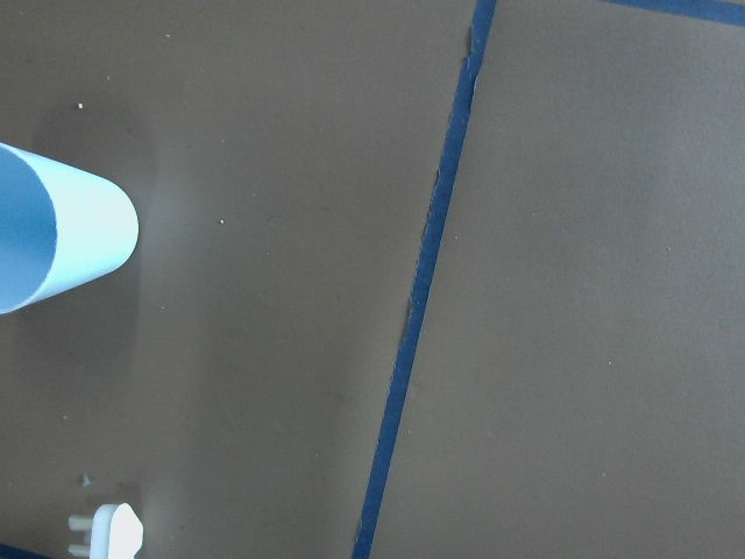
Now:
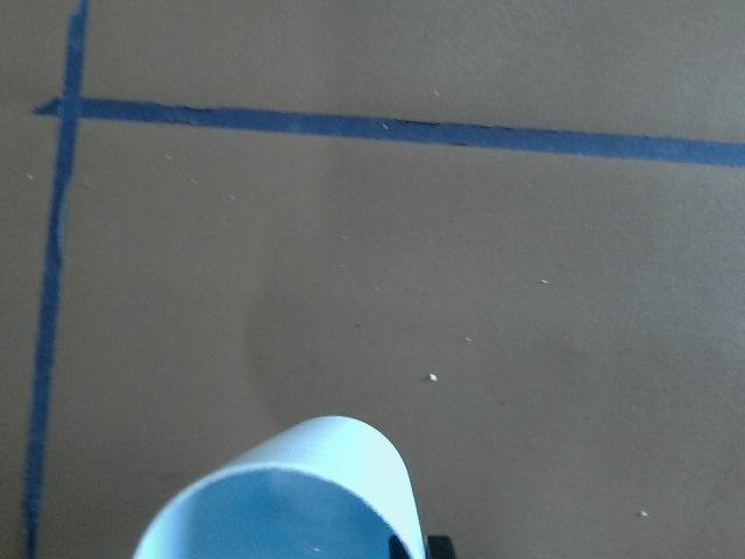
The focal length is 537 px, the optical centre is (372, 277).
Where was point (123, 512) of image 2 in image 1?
out of view
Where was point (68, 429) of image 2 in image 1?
out of view
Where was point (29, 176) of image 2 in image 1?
out of view
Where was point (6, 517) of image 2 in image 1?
out of view
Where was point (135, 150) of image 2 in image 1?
out of view
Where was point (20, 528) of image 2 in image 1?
out of view
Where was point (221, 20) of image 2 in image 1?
out of view
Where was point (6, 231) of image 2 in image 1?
out of view
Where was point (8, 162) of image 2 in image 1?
out of view
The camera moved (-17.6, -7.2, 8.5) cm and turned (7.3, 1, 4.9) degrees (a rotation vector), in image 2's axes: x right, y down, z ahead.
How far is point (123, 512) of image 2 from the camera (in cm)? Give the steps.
In image 1: out of view, so can't triangulate
Depth ≈ 24.5 cm
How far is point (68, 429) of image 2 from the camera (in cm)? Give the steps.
In image 1: out of view, so can't triangulate
Depth ≈ 24.7 cm
